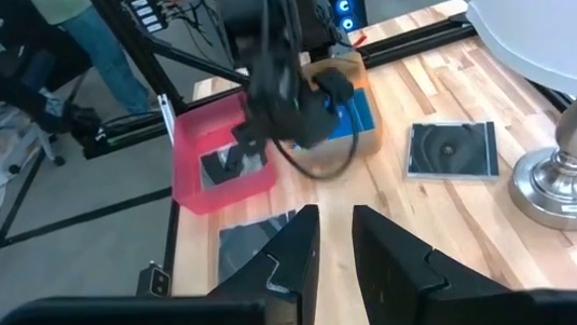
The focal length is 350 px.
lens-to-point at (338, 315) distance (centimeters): 48
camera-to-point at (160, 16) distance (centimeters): 178
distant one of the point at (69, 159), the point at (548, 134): point at (69, 159)
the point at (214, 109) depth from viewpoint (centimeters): 82
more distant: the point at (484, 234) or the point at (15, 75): point at (15, 75)
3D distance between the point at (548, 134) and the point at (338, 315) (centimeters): 46
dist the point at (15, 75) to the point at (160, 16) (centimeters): 120
